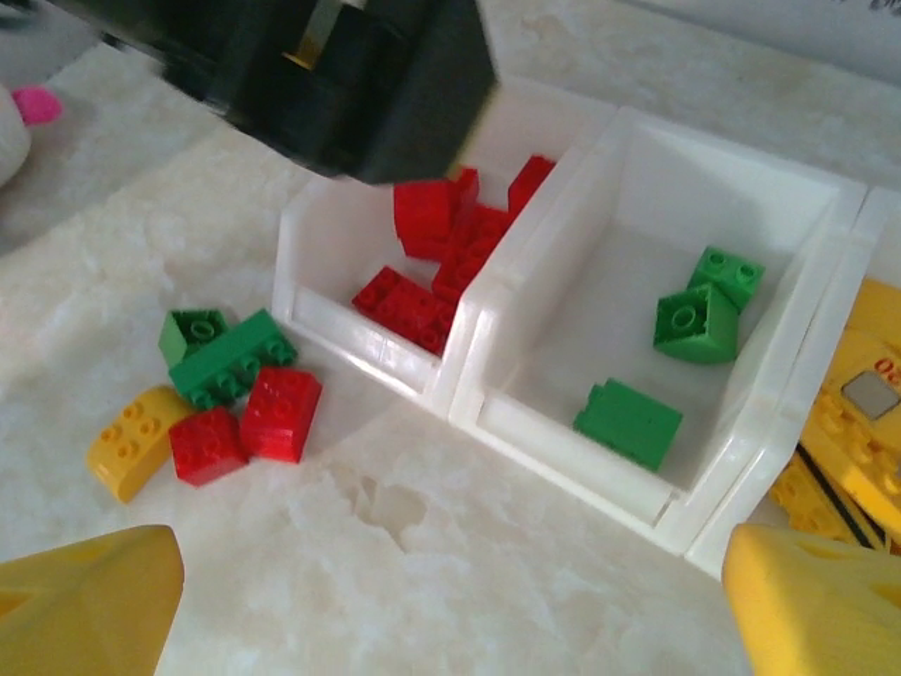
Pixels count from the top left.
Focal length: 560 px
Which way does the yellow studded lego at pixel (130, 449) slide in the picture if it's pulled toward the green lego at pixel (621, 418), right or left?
right
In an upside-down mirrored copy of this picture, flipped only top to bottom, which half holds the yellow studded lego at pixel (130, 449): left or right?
left
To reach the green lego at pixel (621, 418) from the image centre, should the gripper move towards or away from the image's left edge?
away from
